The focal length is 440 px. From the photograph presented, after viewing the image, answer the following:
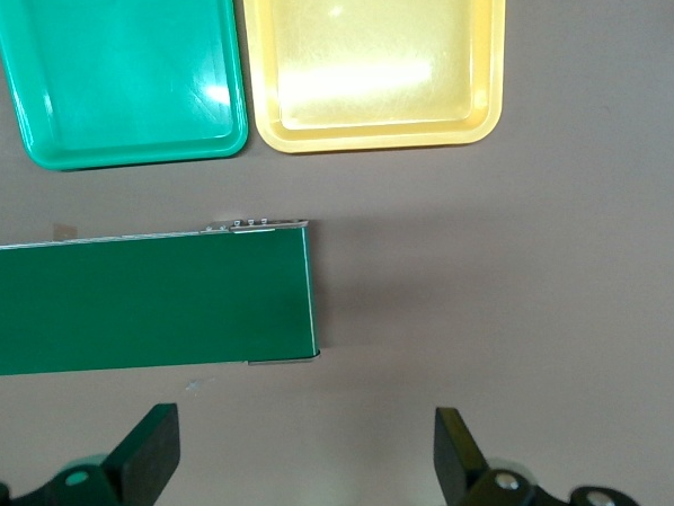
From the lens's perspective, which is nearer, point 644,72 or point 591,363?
point 644,72

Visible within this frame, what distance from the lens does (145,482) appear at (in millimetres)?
124

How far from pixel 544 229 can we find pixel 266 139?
345mm

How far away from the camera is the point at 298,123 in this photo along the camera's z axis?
50.0cm

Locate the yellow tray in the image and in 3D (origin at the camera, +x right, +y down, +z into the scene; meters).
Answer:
(372,67), at (0.039, -0.205, 0.483)

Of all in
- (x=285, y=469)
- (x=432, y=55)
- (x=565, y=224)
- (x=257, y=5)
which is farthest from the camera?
(x=285, y=469)

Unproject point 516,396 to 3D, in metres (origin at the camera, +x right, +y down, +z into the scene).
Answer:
(0.242, 0.193, 0.580)

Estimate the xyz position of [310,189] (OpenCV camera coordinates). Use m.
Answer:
(-0.031, -0.075, 0.519)

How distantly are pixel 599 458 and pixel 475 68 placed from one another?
551 millimetres

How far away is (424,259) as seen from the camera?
21.12 inches

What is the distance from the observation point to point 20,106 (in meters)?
0.48

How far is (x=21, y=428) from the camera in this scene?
1.989 feet

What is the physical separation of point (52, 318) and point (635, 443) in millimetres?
765

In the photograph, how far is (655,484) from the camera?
0.61m

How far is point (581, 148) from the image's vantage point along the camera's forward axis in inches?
19.71

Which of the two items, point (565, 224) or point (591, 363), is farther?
point (591, 363)

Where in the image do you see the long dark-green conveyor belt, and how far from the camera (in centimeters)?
(147,302), 47.9 centimeters

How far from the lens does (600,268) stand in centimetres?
53.5

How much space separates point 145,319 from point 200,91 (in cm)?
26.2
